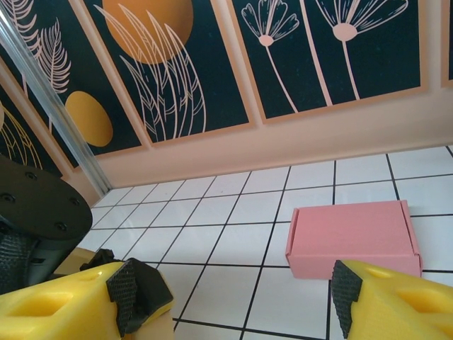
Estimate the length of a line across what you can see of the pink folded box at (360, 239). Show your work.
Physical size ≈ 15.3 cm
Edge pixels: (287, 242), (415, 238)
Size in the image = √((415 − 287)² + (242 − 238)²) = 128 px
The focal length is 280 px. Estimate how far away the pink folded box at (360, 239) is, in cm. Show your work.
Distance from the camera = focal length × physical size / size in the image = 280 × 15.3 / 128 = 33.5 cm
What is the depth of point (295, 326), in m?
0.327
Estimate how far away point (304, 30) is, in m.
0.538
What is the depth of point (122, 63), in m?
0.712
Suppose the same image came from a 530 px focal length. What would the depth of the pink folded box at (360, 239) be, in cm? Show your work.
Distance from the camera = focal length × physical size / size in the image = 530 × 15.3 / 128 = 63.4 cm
